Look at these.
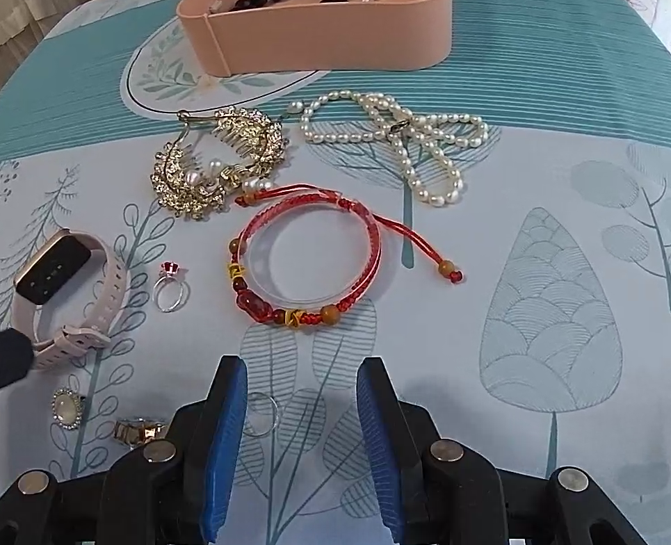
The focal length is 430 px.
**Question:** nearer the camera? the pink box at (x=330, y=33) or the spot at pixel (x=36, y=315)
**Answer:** the spot at pixel (x=36, y=315)

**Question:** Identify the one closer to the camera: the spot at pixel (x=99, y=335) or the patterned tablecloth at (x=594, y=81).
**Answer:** the spot at pixel (x=99, y=335)

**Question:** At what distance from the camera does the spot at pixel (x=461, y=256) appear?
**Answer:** 165 mm

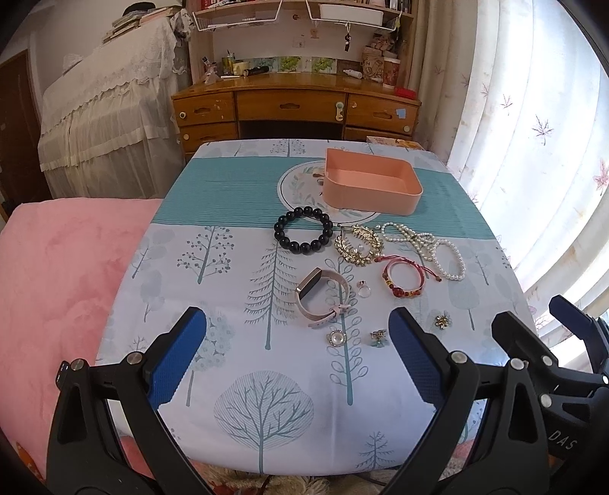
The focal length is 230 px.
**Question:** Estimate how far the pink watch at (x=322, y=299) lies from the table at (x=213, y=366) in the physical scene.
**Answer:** 148 mm

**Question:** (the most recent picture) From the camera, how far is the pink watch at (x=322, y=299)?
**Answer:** 273 mm

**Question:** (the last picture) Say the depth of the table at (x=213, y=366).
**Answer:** 214 mm

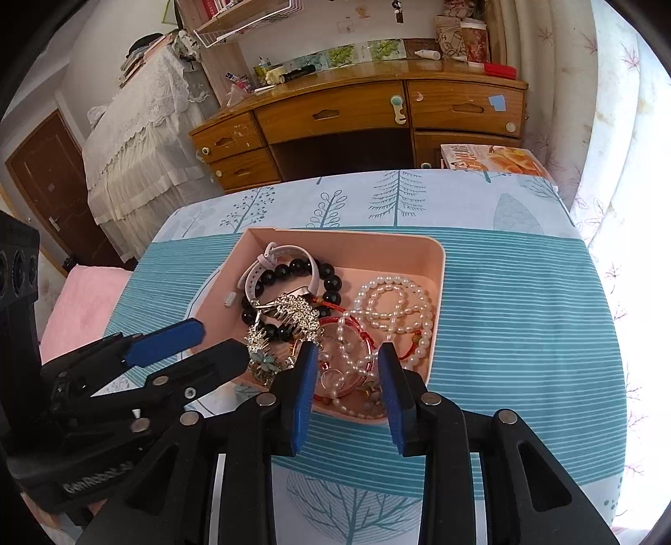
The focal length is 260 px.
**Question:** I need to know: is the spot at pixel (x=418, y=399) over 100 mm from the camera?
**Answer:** no

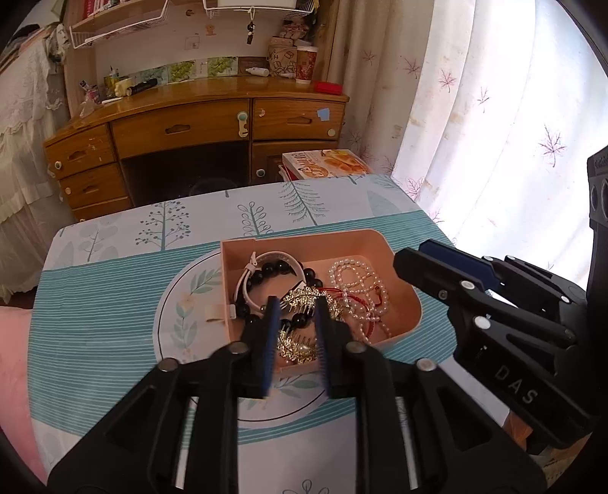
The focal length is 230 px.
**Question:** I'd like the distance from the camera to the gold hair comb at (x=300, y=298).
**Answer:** 208 mm

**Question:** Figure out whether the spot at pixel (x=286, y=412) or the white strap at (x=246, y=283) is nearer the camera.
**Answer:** the spot at pixel (x=286, y=412)

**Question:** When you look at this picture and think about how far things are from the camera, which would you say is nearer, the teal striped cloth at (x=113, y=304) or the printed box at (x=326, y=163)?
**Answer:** the teal striped cloth

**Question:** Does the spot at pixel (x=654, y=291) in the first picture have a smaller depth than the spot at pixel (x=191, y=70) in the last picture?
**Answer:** yes

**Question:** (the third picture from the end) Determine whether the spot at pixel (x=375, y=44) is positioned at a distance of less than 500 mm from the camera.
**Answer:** no

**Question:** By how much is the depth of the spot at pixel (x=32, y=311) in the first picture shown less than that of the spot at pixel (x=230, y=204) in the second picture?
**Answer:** 208 mm

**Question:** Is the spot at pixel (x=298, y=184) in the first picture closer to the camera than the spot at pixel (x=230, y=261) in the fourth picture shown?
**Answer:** yes

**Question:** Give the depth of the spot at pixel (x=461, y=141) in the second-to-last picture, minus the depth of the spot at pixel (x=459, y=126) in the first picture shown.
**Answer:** 391 mm

